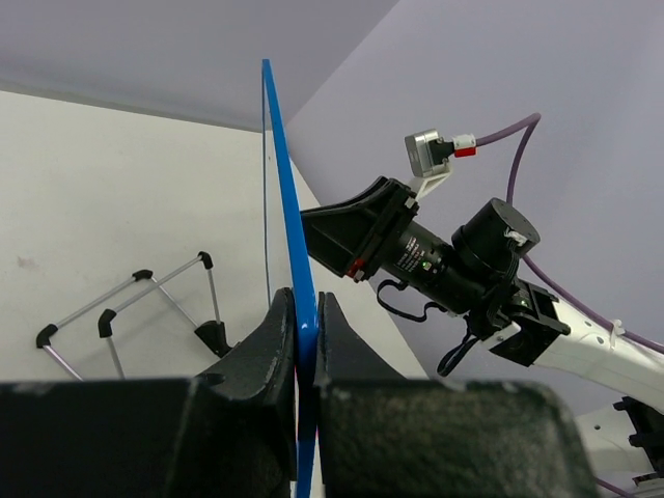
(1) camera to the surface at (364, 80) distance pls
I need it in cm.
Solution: 91.2 cm
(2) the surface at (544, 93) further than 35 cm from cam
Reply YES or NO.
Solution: YES
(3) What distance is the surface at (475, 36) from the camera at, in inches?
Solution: 30.6 in
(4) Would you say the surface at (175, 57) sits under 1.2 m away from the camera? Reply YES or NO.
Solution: YES
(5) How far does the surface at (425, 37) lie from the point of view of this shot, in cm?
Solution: 82.8 cm
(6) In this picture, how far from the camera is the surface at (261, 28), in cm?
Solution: 72.5 cm
